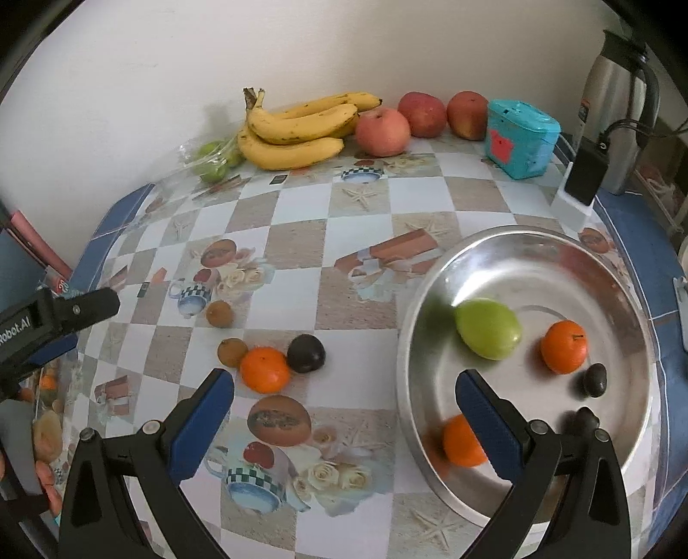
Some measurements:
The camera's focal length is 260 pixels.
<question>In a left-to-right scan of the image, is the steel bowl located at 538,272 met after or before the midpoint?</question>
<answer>after</answer>
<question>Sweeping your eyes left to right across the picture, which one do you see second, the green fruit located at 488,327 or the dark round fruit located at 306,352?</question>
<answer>the green fruit</answer>
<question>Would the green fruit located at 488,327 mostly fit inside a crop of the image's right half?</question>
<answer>yes</answer>
